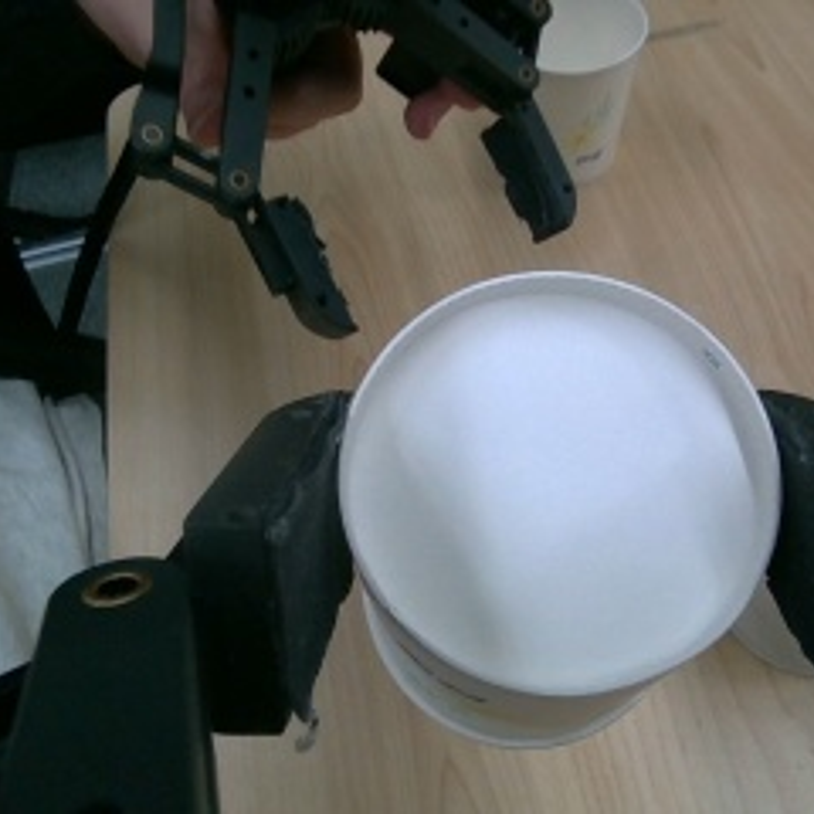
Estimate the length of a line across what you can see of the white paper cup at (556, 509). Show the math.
Real size ≈ 5.2 cm
Endpoints: (414, 320), (675, 667)
Size in pixels = √((675 − 414)² + (667 − 320)²) = 434 px
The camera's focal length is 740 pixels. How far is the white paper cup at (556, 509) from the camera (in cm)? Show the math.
Distance = focal length × real size ÷ size in pixels = 740 × 5.2 ÷ 434 = 8.9 cm
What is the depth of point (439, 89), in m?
0.239
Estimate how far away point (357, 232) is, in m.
0.407
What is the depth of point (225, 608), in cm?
7.0
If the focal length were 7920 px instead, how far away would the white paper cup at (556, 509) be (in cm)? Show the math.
Distance = focal length × real size ÷ size in pixels = 7920 × 5.2 ÷ 434 = 94.9 cm
